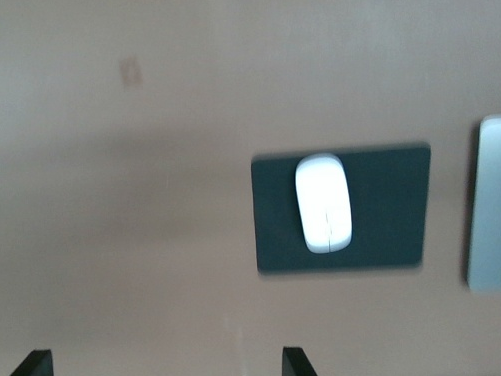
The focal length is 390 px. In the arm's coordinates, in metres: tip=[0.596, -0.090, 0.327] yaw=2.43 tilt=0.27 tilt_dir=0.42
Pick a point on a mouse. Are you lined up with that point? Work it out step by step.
Mouse: at (321, 176)
Going straight down, the gripper lands at: (216, 171)
Error right in the picture ≈ 0.124 m
Error up in the picture ≈ -0.003 m
Picture right, in the arm's axes = (cos(yaw), sin(yaw)) = (cos(2.43), sin(2.43)) = (-0.757, 0.653)
Picture up, in the arm's axes = (-sin(yaw), cos(yaw)) = (-0.653, -0.757)
Move = error right × picture right + error up × picture up = 0.124 × (-0.757, 0.653) + (-0.003) × (-0.653, -0.757) = (-0.092, 0.083) m
Target = tip + move = (0.596, -0.090) + (-0.092, 0.083) = (0.504, -0.007) m
Distance to move = √((-0.092)² + 0.083²) = 0.124 m
Lined up (within 0.02 m)? 0.124 ≥ 0.02, so no
